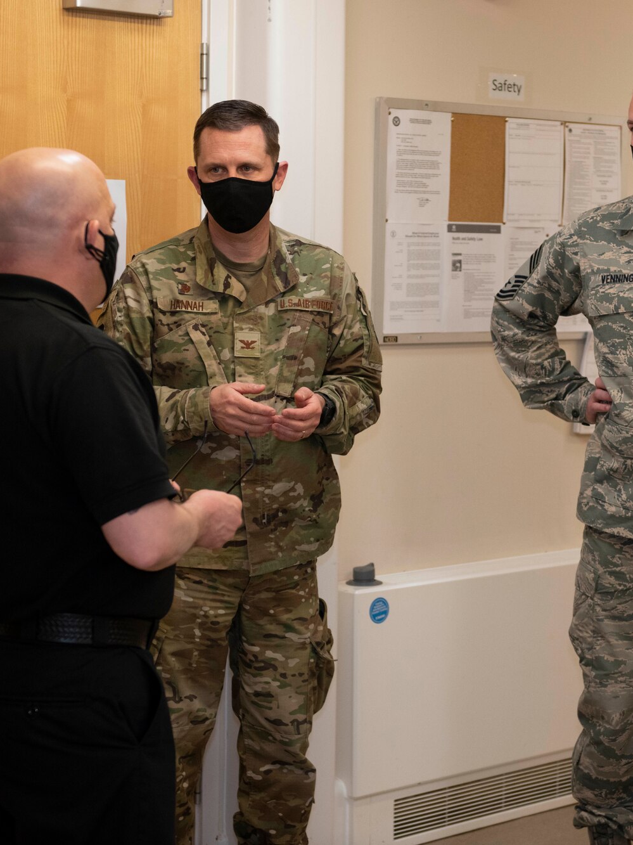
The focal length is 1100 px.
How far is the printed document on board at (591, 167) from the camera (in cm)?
328.9
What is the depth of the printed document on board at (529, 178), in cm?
318.9
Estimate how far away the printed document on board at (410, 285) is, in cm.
301.4
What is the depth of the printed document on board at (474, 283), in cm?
310.7
